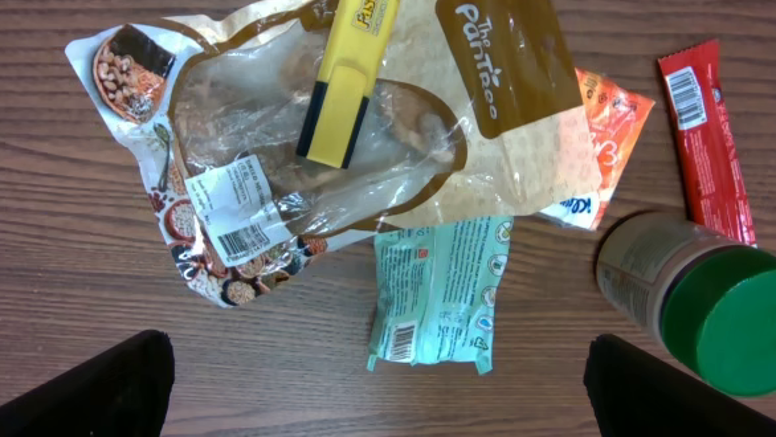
Aiming the tool tip at the orange packet @ x=617, y=107 without moving forward requires 11.8 centimetres to the right and 2.2 centimetres up.
Relative to the camera, the orange packet @ x=617, y=107 sits at a depth of 21.7 centimetres.
The along-axis distance from the fingertips to the red packet @ x=718, y=199 works out to 15.5 centimetres.
Measured sideways from the fingers, the position of the red packet @ x=718, y=199 is 19.5 centimetres to the right.
